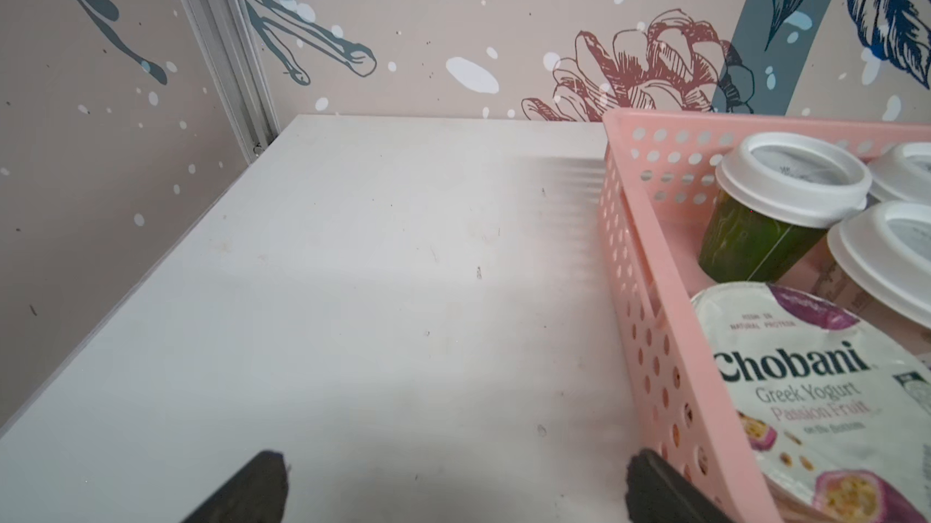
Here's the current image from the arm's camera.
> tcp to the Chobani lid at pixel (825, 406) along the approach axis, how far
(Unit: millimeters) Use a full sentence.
Ignoring sideways offset, the Chobani lid at pixel (825, 406) is ahead of the fingertips along the gripper's pointing direction by 37 millimeters.
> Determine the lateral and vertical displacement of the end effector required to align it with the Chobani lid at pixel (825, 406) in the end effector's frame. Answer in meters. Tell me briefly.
The gripper should go 0.14 meters right and 0.02 meters down.
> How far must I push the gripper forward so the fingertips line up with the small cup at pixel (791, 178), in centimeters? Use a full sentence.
For the fingertips to be even with the small cup at pixel (791, 178), the arm must advance 13 centimeters.
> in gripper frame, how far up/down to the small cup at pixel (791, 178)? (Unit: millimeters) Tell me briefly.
Go 32 millimeters up.
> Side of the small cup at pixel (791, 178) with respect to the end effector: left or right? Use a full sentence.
With the gripper as reference, the small cup at pixel (791, 178) sits to the right.
